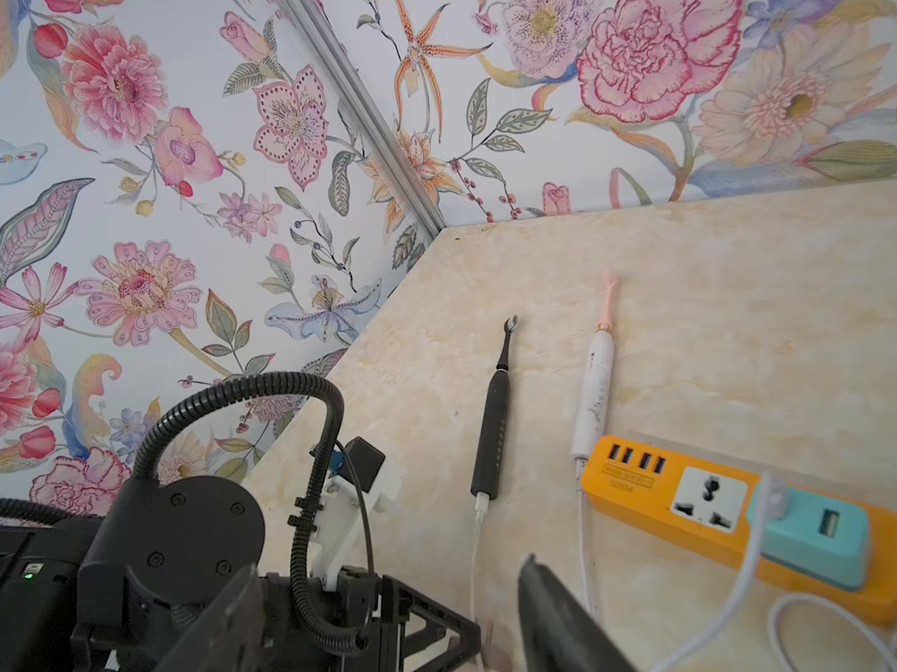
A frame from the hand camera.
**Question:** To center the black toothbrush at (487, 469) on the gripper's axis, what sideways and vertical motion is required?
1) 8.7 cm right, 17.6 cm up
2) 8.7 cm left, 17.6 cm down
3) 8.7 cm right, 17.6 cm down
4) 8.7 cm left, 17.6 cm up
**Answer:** 3

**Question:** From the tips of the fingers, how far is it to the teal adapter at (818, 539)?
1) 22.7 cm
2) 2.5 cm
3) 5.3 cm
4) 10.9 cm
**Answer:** 1

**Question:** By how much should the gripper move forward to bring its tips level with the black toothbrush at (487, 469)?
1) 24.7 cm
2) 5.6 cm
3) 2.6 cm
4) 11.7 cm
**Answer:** 1

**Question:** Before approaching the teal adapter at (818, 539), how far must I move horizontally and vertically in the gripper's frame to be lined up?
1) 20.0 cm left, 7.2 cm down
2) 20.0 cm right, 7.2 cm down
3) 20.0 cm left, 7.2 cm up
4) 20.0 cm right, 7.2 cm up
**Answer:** 2

